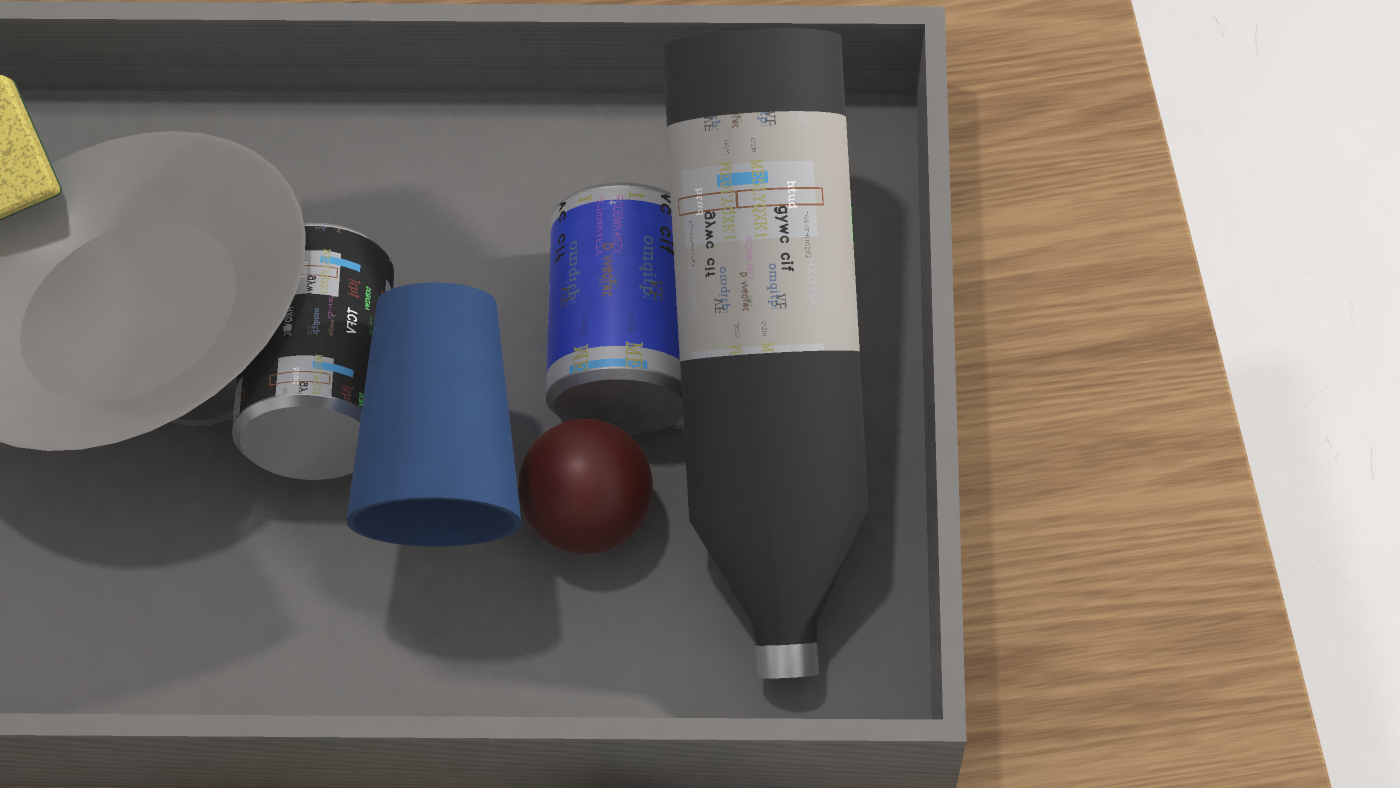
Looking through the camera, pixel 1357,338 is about 8.2 ft away.
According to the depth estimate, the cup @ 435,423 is 5.0 ft from the camera.
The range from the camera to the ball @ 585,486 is 5.2 ft.
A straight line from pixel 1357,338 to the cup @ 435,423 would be 3.8 ft long.
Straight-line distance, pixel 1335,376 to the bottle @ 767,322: 3.4 ft.
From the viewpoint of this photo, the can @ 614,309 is 5.3 ft away.
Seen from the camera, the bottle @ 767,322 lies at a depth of 5.1 ft.
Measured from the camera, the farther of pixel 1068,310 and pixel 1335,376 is pixel 1335,376.
